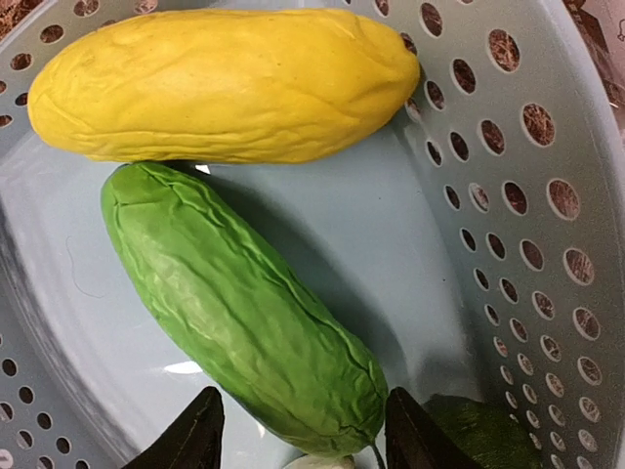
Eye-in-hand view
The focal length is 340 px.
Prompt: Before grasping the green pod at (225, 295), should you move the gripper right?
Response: no

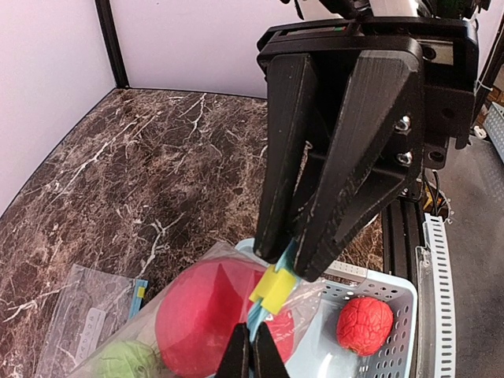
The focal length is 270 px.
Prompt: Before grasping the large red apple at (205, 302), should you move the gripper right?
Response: no

